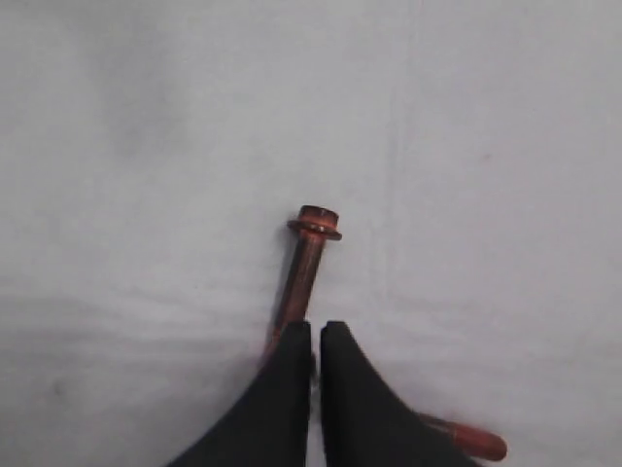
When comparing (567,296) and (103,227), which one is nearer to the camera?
(103,227)

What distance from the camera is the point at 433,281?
181mm

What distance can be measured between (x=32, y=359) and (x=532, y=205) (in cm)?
18.8

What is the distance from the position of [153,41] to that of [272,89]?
0.04 metres

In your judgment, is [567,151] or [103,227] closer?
[103,227]

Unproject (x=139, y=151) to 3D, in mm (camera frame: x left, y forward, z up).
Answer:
(57, 155, 20)

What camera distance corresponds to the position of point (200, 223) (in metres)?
0.16

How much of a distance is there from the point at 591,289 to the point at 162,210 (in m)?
0.18

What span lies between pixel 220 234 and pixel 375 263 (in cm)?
5.8

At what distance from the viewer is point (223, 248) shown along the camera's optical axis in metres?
0.16

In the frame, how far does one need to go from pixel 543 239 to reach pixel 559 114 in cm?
5.7

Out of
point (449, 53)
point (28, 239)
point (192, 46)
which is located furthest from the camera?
point (449, 53)

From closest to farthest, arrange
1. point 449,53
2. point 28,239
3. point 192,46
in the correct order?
1. point 28,239
2. point 192,46
3. point 449,53

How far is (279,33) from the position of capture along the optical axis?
0.17 metres

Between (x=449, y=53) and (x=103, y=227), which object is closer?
(x=103, y=227)

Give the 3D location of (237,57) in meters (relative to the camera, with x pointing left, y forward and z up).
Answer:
(0.028, 0.169, 0.055)

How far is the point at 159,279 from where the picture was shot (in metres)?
0.15

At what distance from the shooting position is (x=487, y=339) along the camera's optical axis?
185mm

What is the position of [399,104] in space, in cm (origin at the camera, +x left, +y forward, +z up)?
(-3.3, 18.6, 4.3)

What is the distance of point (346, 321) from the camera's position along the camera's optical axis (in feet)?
0.56

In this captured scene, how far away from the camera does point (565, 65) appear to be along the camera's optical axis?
0.21 metres

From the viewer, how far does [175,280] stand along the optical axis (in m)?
0.15
